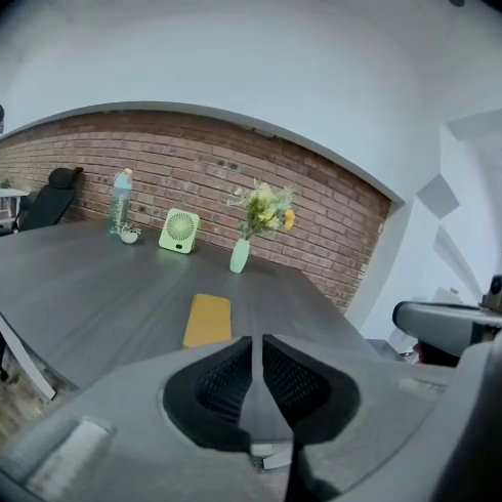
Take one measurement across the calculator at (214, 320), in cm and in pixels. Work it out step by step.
True size ≈ 8.0 cm
Edges: (187, 320), (231, 320)
Apparent size = 231 − 187 = 44 px
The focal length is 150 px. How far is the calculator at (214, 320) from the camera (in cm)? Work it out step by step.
Depth = focal length × true size ÷ apparent size = 150 × 8.0 ÷ 44 = 27.3 cm
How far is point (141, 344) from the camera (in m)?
0.178
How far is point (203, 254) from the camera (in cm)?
64.8
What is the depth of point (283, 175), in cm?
79.0
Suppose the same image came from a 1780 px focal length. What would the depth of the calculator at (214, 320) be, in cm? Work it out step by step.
Depth = focal length × true size ÷ apparent size = 1780 × 8.0 ÷ 44 = 323.6 cm
